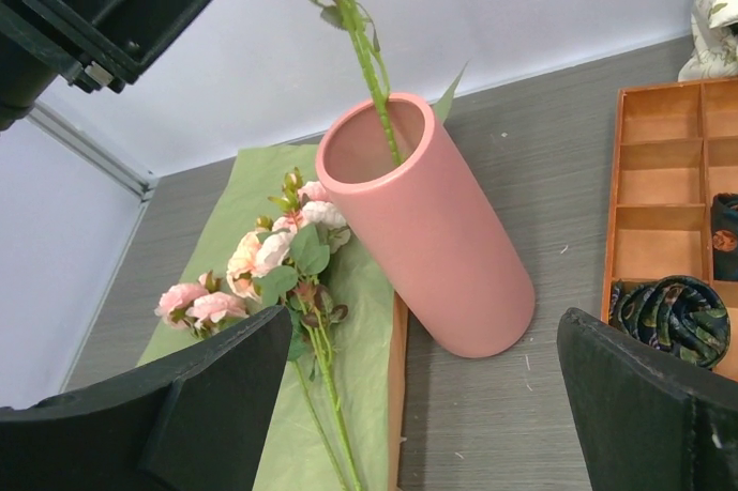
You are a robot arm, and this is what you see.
Estimate how far the vase at [417, 211] sits to the left or right of the gripper tips.
Answer: Left 0.004 metres
Given the gripper's current pointing direction, how far ahead of the fingertips is the vase at [417, 211]?
Answer: About 0.137 metres
